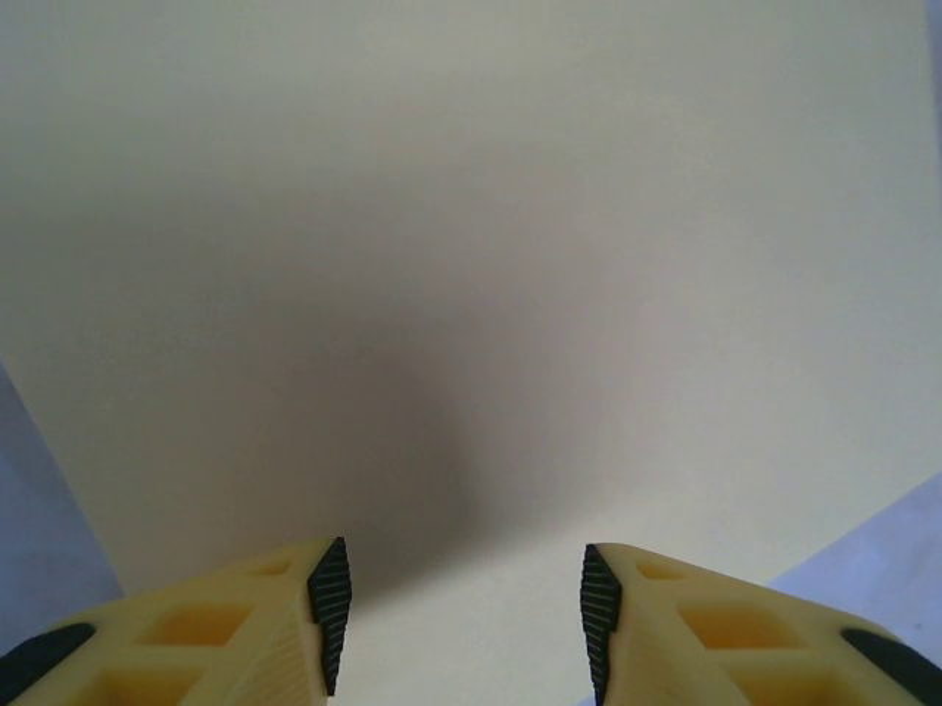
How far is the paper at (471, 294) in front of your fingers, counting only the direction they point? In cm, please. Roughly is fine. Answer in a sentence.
The along-axis distance from the fingertips to the paper at (471, 294) works out to 3 centimetres.
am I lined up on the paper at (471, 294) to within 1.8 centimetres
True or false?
false
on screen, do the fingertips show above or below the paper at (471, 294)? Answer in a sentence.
In the 2D image, the fingertips are below the paper at (471, 294).
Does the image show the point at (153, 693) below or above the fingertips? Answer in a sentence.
In the image, the point at (153, 693) is below the fingertips.
